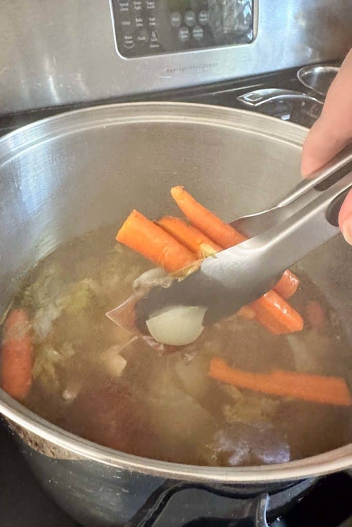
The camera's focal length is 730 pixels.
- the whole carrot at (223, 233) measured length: 0.112 metres
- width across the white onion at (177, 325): 0.034 metres
